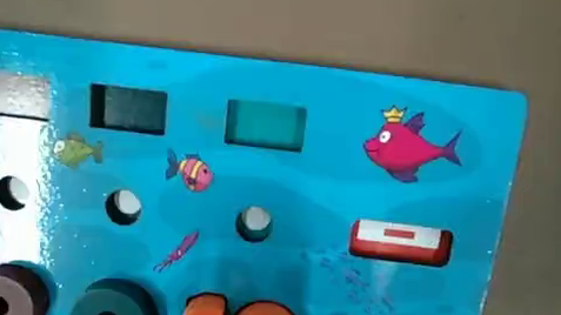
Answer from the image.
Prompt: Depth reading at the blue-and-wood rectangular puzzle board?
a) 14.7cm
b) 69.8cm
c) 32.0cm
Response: a) 14.7cm

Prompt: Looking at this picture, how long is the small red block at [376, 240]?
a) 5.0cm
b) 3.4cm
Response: b) 3.4cm

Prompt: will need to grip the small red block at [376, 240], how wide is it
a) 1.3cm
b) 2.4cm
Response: a) 1.3cm

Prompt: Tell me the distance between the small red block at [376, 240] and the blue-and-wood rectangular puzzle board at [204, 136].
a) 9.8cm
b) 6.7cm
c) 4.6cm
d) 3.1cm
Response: b) 6.7cm

